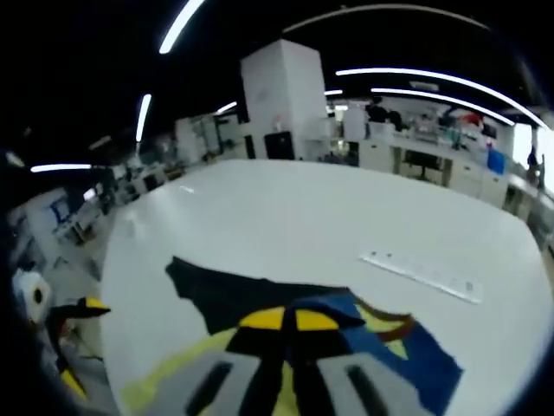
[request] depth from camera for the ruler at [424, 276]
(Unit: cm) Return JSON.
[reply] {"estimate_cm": 26.5}
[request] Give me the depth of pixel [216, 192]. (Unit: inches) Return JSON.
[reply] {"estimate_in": 31.9}
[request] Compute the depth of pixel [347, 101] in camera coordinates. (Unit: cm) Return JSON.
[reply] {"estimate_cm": 470.7}
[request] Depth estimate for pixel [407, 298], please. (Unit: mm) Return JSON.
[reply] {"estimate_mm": 239}
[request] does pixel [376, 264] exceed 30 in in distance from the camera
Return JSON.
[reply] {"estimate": false}
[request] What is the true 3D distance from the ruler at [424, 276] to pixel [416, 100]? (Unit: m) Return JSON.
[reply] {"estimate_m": 6.513}
